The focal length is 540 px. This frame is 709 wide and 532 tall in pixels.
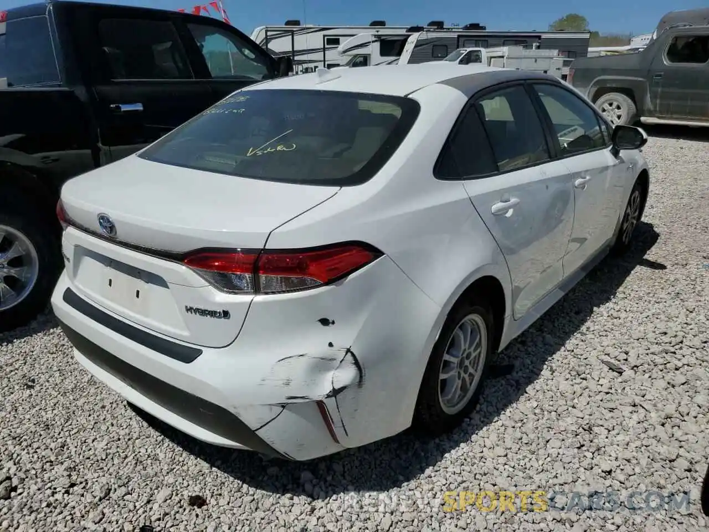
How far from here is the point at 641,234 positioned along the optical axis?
203 inches

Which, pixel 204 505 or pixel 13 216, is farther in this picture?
pixel 13 216

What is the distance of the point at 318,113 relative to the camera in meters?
2.48

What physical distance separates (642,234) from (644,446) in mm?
3284

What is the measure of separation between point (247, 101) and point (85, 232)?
109 cm

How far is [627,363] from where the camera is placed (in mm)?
3051

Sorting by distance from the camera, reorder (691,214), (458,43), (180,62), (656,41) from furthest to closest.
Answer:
1. (458,43)
2. (656,41)
3. (691,214)
4. (180,62)

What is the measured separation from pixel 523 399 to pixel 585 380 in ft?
1.38

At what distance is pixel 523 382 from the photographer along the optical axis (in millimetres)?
2898

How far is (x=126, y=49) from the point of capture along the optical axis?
4.09 m

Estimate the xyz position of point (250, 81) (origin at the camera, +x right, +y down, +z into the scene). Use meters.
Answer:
(-0.95, -1.69, 4.93)

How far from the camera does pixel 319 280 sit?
5.65 feet

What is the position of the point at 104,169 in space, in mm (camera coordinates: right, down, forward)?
(-1164, -451, 2506)

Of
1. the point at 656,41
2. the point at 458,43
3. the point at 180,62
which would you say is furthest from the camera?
the point at 458,43

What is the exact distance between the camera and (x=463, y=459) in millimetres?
2363

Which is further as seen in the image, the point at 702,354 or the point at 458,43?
the point at 458,43

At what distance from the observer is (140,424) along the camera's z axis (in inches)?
102

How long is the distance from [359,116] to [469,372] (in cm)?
128

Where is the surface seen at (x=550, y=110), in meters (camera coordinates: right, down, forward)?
(1.16, -0.92, 3.18)

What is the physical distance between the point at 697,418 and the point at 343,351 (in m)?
1.93

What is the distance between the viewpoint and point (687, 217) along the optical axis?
562cm

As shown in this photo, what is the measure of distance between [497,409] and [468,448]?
338 millimetres

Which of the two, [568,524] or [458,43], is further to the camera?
[458,43]
